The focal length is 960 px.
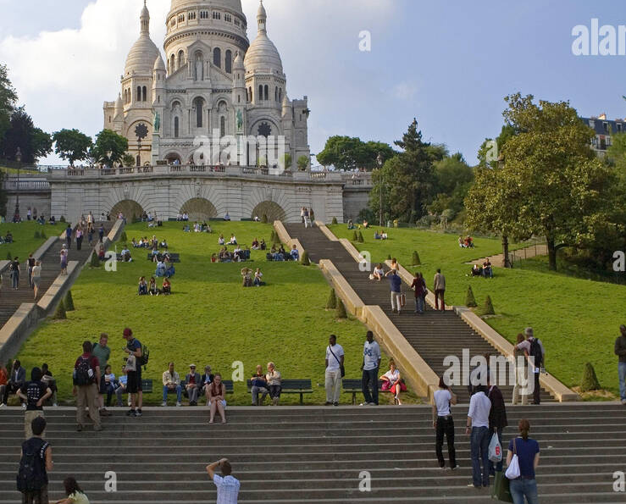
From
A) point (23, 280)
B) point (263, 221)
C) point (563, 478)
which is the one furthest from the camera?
point (263, 221)

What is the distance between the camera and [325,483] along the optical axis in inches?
582

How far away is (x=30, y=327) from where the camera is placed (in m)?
26.2

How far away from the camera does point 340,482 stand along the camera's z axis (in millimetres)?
14812

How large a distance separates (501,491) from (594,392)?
35.4ft

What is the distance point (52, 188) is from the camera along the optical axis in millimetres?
64801

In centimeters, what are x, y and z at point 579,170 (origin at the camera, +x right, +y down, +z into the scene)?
(1058, -327, 3918)

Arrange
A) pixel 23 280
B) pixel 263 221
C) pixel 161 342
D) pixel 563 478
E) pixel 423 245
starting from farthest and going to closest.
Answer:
1. pixel 263 221
2. pixel 423 245
3. pixel 23 280
4. pixel 161 342
5. pixel 563 478

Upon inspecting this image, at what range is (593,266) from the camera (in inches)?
1688

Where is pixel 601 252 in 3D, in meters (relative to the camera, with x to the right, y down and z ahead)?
(12.38, 0.00, 42.79)

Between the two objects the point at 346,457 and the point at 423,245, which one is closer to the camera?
the point at 346,457

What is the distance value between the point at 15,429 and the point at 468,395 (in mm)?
9241

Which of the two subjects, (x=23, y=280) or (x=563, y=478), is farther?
(x=23, y=280)

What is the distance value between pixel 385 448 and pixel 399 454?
0.35 m

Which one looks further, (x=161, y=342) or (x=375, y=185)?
(x=375, y=185)

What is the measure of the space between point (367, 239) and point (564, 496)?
3333 centimetres

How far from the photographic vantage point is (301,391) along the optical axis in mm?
20103

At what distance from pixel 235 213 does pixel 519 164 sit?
29009 mm

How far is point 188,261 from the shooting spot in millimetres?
40259

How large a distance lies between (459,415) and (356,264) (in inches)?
813

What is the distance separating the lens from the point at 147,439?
52.5ft

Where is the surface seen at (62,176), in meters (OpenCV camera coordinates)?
(-17.13, -5.13, 64.68)

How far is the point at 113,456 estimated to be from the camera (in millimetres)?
15232
